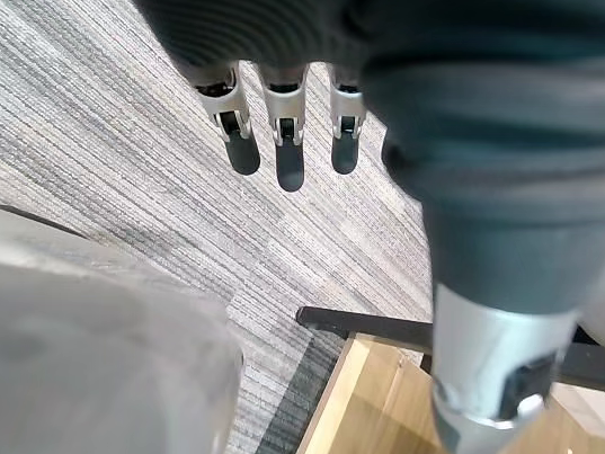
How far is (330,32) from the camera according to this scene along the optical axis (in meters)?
0.07

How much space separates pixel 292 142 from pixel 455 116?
11.7cm

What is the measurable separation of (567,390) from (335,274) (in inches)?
13.15

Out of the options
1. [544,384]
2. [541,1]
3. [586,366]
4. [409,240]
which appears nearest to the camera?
[541,1]

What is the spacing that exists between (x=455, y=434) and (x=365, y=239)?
1.690 ft

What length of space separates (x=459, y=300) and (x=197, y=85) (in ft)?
0.36

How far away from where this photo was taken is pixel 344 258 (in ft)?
1.80

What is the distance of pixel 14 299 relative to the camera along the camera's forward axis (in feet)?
0.67

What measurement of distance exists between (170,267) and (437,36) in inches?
15.39

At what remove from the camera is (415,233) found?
2.128 ft

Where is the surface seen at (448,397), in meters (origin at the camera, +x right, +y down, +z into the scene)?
(0.029, 0.033, 0.066)

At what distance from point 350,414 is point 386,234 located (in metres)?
0.32

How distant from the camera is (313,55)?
0.266 feet

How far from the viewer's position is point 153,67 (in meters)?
0.41

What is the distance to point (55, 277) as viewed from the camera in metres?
0.22

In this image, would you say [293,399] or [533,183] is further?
[293,399]

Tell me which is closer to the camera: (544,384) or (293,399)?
(544,384)

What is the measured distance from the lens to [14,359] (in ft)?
0.64

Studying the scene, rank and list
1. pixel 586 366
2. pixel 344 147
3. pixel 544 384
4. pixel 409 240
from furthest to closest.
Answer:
pixel 409 240, pixel 586 366, pixel 344 147, pixel 544 384

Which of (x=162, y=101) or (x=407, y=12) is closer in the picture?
(x=407, y=12)

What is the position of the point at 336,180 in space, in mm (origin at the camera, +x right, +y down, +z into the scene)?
(55, -76, 556)

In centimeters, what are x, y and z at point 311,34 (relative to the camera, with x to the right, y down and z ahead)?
(0.2, -4.0, 7.2)

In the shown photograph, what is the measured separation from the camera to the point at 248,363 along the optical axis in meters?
0.43
